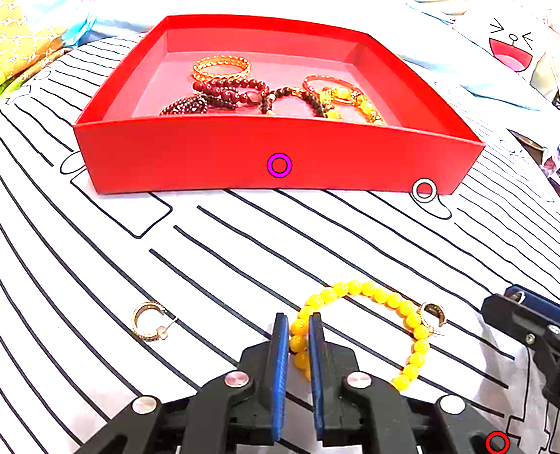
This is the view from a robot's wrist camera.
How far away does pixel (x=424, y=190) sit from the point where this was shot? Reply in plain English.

The camera is 18.8 centimetres from pixel (x=424, y=190).

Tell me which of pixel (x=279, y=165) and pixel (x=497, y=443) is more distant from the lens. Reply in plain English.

Pixel (x=279, y=165).

